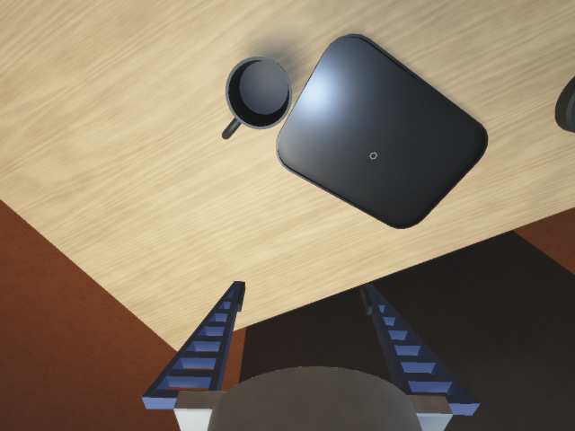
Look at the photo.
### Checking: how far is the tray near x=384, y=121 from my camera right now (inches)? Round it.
14 inches

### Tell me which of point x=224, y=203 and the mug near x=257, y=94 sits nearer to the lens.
The mug near x=257, y=94

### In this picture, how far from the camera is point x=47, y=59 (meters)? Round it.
0.33 meters

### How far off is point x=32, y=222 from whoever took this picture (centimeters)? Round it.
44 centimeters

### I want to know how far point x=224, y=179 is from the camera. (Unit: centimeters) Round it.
40 centimeters

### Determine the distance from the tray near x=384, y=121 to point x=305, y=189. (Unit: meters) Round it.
0.15 meters

